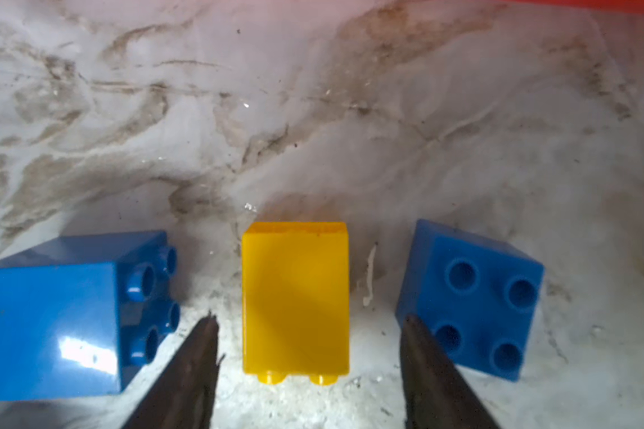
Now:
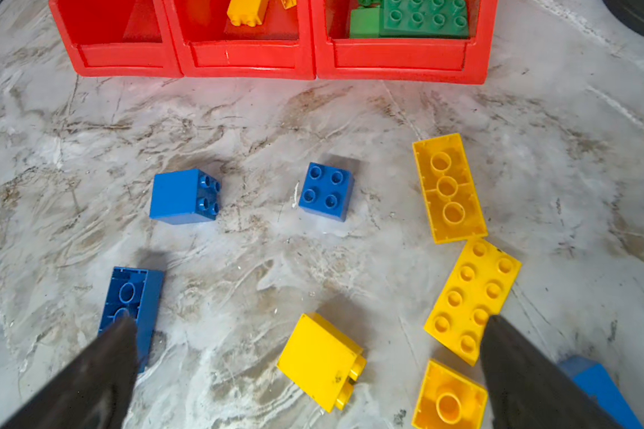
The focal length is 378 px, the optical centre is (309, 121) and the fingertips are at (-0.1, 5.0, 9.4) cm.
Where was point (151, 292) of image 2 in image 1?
out of view
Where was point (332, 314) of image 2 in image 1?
out of view
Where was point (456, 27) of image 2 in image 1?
out of view
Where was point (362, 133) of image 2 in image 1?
[531, 134]
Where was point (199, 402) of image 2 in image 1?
out of view
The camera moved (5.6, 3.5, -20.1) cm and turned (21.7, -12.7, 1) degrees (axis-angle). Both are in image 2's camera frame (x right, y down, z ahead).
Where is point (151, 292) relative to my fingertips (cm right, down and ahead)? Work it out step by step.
In image 1: out of view, so can't triangulate
Estimated depth ≈ 27.7 cm
Right of the camera ≈ -11.6 cm
Down from the camera ≈ 11.7 cm
Offset = (right, down, depth) - fingertips = (-11.6, 11.7, 27.7) - (-0.1, 5.0, 9.4) = (-11.5, 6.7, 18.3) cm
Between the fingers? no
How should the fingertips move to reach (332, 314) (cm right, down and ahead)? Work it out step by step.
In image 1: out of view, so can't triangulate
Estimated depth ≈ 25.4 cm
Right of the camera ≈ 1.5 cm
Down from the camera ≈ 12.1 cm
Offset = (right, down, depth) - fingertips = (1.5, 12.1, 25.4) - (-0.1, 5.0, 9.4) = (1.6, 7.1, 16.0) cm
Between the fingers? no
